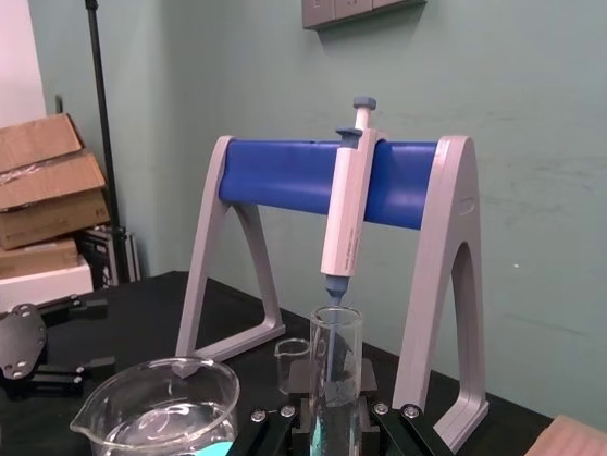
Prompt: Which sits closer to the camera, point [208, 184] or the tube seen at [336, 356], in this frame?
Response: the tube seen at [336, 356]

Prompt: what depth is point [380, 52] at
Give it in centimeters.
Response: about 79.2 cm

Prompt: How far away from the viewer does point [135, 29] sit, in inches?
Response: about 57.2 in

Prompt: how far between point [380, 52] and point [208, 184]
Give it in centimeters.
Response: about 47.8 cm

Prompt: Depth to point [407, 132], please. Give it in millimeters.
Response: about 783 mm

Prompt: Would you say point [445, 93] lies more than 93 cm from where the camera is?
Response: no

